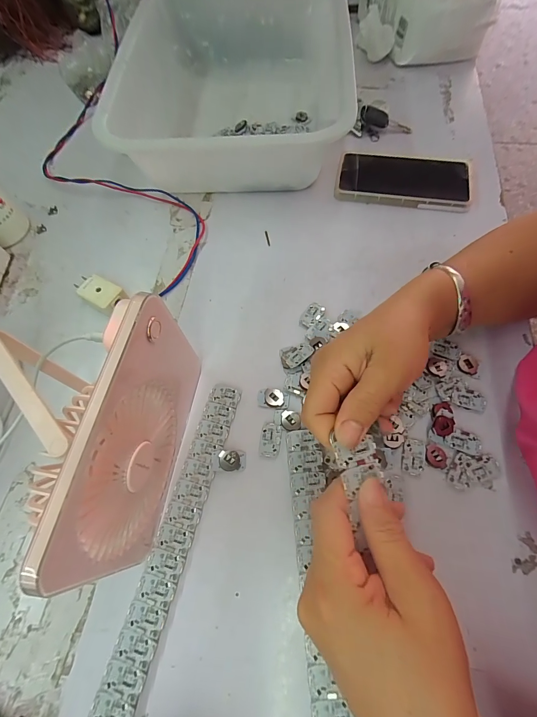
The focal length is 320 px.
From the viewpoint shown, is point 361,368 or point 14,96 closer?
point 361,368

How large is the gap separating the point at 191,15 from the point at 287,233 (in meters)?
0.44

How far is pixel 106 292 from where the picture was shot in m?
0.36

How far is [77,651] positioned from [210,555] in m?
0.12

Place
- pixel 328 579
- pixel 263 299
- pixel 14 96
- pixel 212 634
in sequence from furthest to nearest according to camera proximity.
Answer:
1. pixel 14 96
2. pixel 263 299
3. pixel 212 634
4. pixel 328 579

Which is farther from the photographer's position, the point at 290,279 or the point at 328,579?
the point at 290,279

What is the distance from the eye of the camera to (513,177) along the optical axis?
4.590 feet

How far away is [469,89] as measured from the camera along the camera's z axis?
1.613 feet

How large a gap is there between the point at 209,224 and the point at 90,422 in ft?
1.03

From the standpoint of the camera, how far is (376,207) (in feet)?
1.32

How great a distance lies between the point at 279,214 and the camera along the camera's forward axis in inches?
16.25

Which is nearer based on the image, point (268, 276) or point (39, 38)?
point (268, 276)

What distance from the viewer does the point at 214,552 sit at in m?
0.26

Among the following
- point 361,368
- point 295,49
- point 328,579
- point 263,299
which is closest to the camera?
point 328,579

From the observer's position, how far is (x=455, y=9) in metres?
0.44

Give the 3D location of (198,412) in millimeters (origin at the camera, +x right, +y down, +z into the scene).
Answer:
(-67, 52, 307)

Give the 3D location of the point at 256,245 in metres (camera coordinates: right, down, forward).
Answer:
(-0.015, -0.140, 0.398)

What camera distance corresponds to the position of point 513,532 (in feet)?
0.84

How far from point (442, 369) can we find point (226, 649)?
0.29 meters

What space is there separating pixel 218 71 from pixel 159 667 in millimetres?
794

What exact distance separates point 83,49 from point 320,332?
0.71 metres

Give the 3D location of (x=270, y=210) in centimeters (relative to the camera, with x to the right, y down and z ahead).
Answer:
(0.3, -19.3, 41.8)

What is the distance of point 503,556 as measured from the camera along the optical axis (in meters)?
0.25
